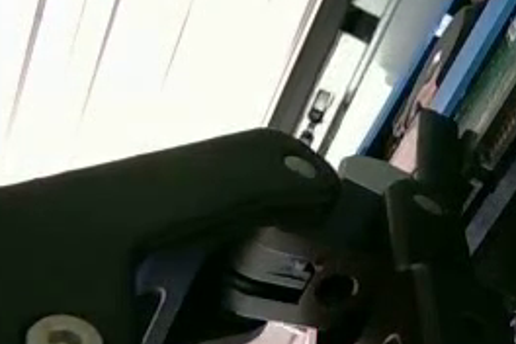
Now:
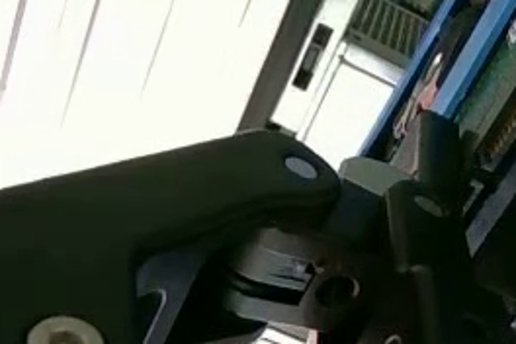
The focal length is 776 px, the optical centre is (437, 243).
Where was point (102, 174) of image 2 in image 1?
on the gripper
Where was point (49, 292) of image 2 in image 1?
on the gripper
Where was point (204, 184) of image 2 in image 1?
on the gripper
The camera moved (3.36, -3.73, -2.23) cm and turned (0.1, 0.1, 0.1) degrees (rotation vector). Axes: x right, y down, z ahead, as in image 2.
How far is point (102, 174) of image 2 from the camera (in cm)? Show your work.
In image 1: it moves with the camera, so can't triangulate
Depth by eye ≈ 8.9 cm
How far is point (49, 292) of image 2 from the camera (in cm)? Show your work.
In image 1: it moves with the camera, so can't triangulate
Depth by eye ≈ 7.3 cm
